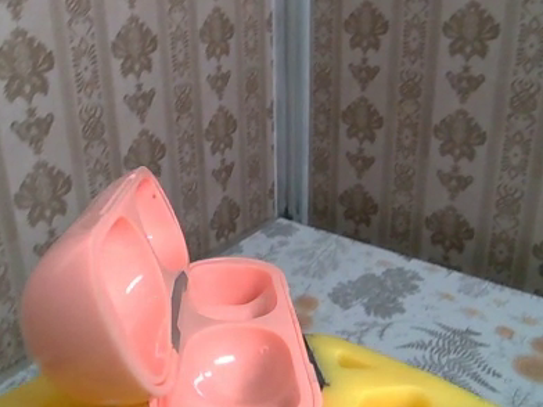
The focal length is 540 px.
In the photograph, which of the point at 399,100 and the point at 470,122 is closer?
the point at 470,122

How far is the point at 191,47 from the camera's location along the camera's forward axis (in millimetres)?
672

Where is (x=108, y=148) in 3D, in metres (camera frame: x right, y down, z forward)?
(-0.187, -0.063, 0.604)

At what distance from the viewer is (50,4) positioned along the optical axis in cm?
50.3

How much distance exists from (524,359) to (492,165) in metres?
0.252

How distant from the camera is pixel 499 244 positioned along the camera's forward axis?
742 mm

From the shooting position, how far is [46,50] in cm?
51.3

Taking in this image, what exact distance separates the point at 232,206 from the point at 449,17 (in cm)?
39.5

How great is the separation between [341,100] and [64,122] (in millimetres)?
421

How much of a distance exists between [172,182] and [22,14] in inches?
11.28

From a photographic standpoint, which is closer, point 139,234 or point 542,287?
point 139,234

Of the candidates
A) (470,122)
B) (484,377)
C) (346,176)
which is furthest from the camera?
(346,176)

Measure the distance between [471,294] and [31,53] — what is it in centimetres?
55.9

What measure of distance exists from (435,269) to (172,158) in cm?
36.7

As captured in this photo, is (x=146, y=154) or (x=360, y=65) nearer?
(x=146, y=154)

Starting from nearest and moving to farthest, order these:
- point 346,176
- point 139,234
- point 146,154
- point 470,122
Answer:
point 139,234
point 146,154
point 470,122
point 346,176

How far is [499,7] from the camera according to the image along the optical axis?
2.108 feet

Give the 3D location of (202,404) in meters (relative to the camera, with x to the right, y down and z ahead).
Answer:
(-0.009, 0.025, 0.069)

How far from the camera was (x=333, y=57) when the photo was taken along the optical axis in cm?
79.4

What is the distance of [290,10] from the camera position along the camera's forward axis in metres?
0.784

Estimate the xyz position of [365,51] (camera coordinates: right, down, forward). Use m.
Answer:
(0.131, -0.214, 0.761)

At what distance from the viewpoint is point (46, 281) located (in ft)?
0.187

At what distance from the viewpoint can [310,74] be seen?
0.826 metres
